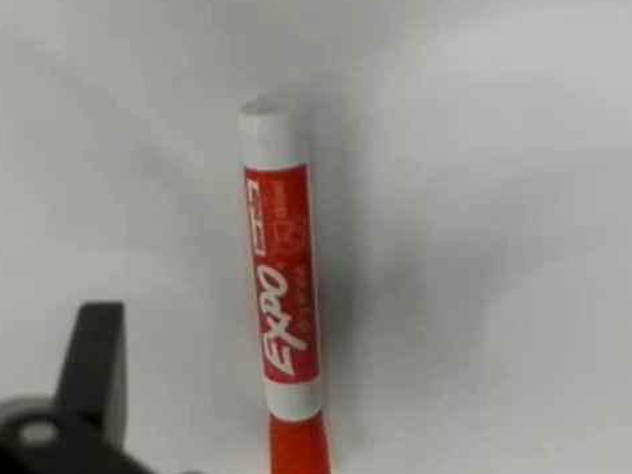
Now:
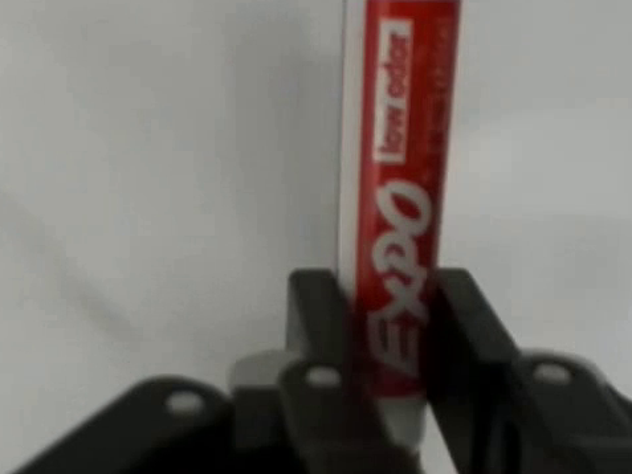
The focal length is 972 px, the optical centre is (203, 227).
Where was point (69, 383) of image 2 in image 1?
hidden
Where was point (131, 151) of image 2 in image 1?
[146, 292]
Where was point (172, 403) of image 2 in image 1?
on the gripper
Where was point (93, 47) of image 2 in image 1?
[109, 216]
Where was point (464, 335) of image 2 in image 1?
on the gripper
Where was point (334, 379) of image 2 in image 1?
on the gripper
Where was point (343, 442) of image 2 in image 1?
on the gripper
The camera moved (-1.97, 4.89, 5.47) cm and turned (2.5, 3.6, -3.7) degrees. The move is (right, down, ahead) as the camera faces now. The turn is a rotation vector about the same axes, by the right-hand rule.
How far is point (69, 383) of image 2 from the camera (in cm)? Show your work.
Same point in image 1: hidden, so can't triangulate
Depth by eye ≈ 25.7 cm
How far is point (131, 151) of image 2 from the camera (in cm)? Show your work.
Same point in image 1: (146, 292)
Lens distortion: small
With the camera's turn undone = (146, 292) rotated by (-2.5, -3.6, 3.7) degrees = (79, 329)
Parallax in y = 329 - 151 = 178 px
Pixels from centre = 329 - 227 = 102 px
Depth = (focal length × move down - pixels from centre × move ahead) / parallax = (972 × 4.89 - 102 × 5.47) / 178 = (4753.08 - 557.94) / 178 = 4195.14 / 178 = 23.6 cm
